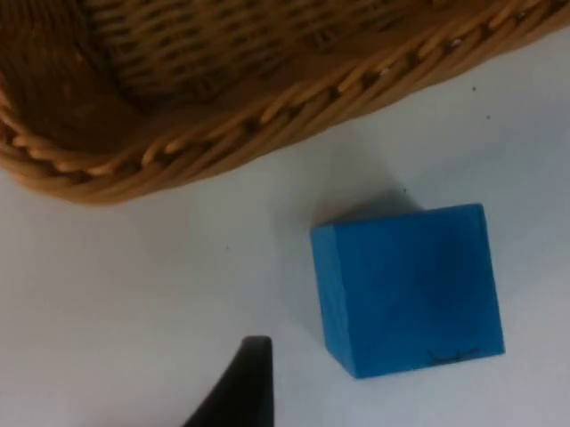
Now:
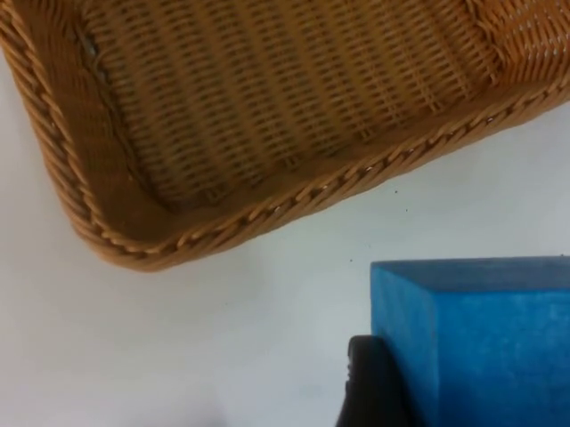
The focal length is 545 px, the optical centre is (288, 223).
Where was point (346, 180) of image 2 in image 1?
[419, 59]
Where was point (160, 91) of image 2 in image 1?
out of view
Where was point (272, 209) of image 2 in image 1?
[299, 106]
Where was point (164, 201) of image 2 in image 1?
[131, 94]
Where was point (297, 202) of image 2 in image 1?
[339, 93]
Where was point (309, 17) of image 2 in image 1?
out of view
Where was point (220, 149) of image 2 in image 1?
[216, 14]
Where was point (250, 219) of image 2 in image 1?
[263, 121]
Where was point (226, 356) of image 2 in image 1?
[225, 318]
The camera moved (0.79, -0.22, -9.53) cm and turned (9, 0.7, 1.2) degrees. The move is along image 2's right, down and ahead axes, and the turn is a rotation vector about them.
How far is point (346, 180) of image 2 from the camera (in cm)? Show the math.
Match in image 1: (419, 59)
Lens distortion: small
Corrected for the turn = (419, 59) rotated by (-9, -0.7, -1.2) degrees = (405, 147)
Disparity in x = 405 - 346 = 59 px
Pixels from centre = 405 - 288 = 117 px
Depth = (focal length * move right - pixels from centre * move ahead) / disparity = (545 * 0.79 - 117 * (-9.53)) / 59 = (430.55 - (-1115.01)) / 59 = 1545.56 / 59 = 26.2 cm
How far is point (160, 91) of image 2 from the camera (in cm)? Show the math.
Match in image 1: out of view, so can't triangulate
Estimated depth ~ 31.2 cm
